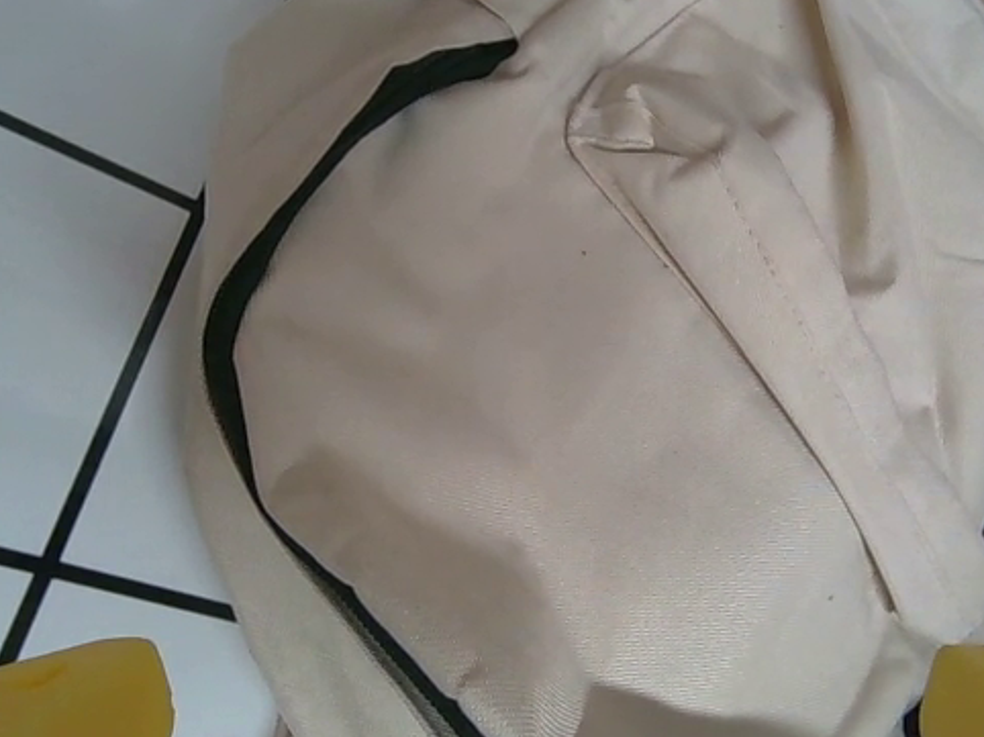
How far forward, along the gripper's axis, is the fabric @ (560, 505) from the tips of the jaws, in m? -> 0.110
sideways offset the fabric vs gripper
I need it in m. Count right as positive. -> +0.004
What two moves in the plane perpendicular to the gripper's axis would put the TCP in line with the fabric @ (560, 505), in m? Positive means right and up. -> +0.004, -0.052
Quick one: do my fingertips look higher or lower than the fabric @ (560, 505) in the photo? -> lower
